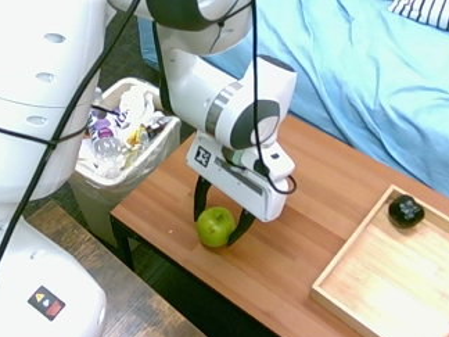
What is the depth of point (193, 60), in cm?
82.3
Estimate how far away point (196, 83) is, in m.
0.831
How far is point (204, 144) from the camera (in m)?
0.991
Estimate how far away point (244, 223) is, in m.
0.964
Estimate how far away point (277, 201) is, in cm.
91.4
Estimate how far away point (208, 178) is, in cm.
100.6
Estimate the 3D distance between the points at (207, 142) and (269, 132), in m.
0.168
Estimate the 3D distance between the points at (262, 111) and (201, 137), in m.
0.213
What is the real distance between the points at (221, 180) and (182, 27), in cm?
55.6
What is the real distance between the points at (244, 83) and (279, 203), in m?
0.223
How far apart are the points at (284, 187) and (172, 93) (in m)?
0.251
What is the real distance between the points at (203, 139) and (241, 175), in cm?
10.0
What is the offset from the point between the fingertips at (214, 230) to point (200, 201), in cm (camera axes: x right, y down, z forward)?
-2.6, -5.4, -0.1
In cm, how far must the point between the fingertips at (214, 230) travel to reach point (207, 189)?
8.2
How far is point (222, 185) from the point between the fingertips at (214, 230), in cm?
10.7
